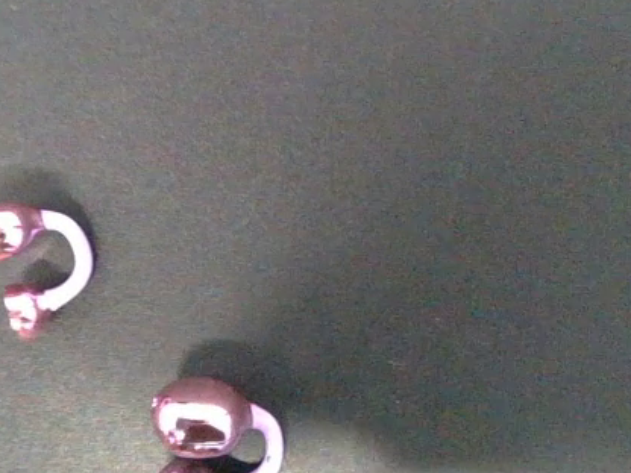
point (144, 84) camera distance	13.6 cm
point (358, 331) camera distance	13.3 cm
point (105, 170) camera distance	13.7 cm
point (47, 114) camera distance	13.7 cm
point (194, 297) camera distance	13.6 cm
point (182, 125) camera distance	13.5 cm
